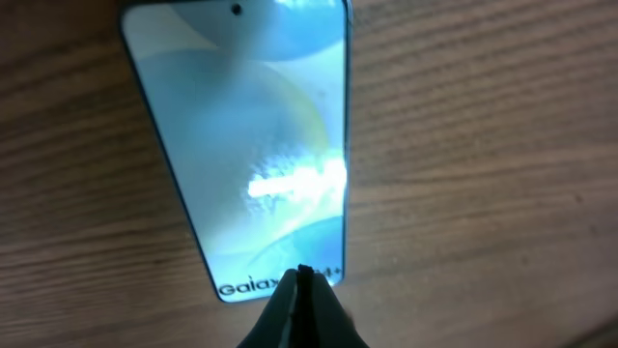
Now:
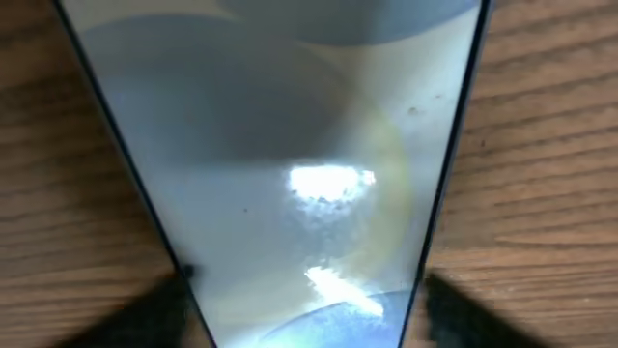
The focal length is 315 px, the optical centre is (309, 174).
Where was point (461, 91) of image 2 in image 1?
[344, 82]
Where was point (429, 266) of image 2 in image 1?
[353, 201]
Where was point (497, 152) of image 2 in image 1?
[380, 118]
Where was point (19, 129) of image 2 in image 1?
[84, 120]
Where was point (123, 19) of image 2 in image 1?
[162, 53]
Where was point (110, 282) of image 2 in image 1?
[132, 233]
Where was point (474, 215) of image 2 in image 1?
[375, 161]
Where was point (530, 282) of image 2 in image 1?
[424, 209]
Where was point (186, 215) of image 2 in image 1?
[193, 169]
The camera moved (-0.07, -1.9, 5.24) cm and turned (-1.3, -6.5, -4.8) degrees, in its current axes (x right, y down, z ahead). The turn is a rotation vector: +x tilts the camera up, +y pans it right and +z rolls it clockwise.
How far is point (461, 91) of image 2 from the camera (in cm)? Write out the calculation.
In image 1: (344, 82)
Lens distortion: small
Corrected for the turn = (344, 82) rotated by (1.3, 6.5, 4.8) degrees = (389, 77)
Disparity in x = 389 − 461 = -72 px
Pixels from centre = 389 − 309 = 80 px
Depth = (focal length × move right − pixels from centre × move ahead) ÷ disparity = (315 × (-0.07) − 80 × 5.24) ÷ (-72) = (-22.05 − 419.2) ÷ (-72) = -441.25 ÷ (-72) = 6.1 cm
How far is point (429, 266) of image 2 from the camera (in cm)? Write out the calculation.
In image 1: (353, 201)
Lens distortion: small
Corrected for the turn = (353, 201) rotated by (1.3, 6.5, 4.8) degrees = (388, 200)
Disparity in y = 200 − 266 = -66 px
Pixels from centre = 200 − 174 = 26 px
Depth = (focal length × move down − pixels from centre × move ahead) ÷ disparity = (315 × (-1.9) − 26 × 5.24) ÷ (-66) = (-598.5 − 136.24) ÷ (-66) = -734.74 ÷ (-66) = 11.1 cm
